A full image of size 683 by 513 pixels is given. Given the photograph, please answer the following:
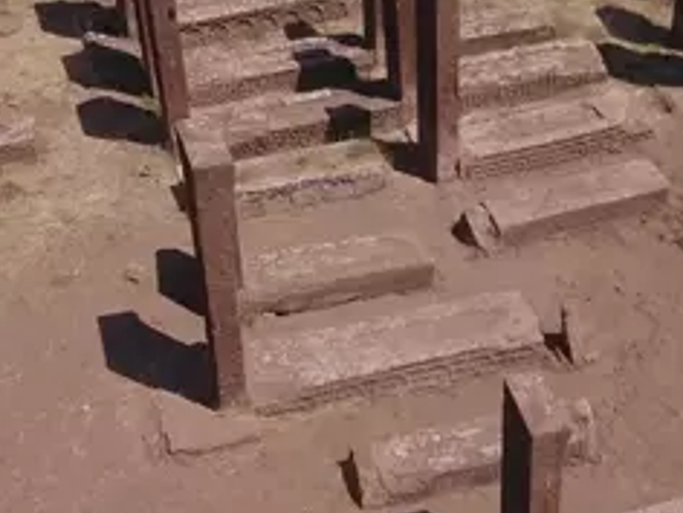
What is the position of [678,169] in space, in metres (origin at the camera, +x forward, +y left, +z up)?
(11.51, -2.80, 0.72)

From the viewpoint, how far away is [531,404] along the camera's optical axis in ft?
23.8

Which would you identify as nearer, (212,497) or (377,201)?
(212,497)

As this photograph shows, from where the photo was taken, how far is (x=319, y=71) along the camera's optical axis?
12229 millimetres

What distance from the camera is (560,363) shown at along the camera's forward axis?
384 inches

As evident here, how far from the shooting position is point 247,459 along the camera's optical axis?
9.20 metres

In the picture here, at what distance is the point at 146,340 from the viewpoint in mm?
10094

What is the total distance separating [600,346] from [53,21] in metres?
6.67

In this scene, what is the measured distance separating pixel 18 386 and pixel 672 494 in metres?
4.42

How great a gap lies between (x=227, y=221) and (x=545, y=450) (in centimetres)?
254

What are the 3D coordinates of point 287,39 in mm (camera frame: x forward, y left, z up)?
(12726, 473, 1948)

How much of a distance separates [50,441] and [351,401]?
196 cm

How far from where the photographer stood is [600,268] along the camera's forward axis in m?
10.6

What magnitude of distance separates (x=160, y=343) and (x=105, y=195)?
187 cm

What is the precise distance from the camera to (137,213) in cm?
1128

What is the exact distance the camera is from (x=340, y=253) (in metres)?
10.4

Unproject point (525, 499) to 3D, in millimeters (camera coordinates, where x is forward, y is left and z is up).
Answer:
(7490, -978, -1290)

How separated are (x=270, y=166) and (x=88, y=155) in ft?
5.21

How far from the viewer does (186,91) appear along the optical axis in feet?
38.3

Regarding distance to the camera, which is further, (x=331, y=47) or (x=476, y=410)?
(x=331, y=47)
